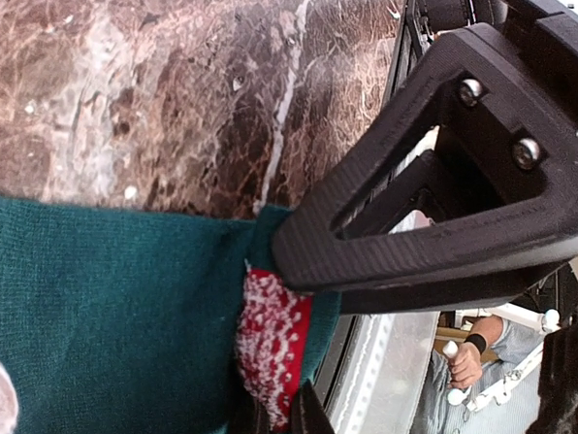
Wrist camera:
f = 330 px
Relative to the camera, is the spot at pixel (502, 9) farther off than the spot at pixel (443, 91)?
Yep.
Relative to the camera, is the spot at pixel (465, 62) farther off than the spot at pixel (432, 2)?
Nope.
distance from camera to the spot at pixel (139, 98)?
0.066 meters.
If I'm looking through this camera, how far away is the spot at pixel (239, 430)?
0.061 meters.
How far away does the spot at pixel (520, 149) sit from the point where this was shot?
0.065 meters.
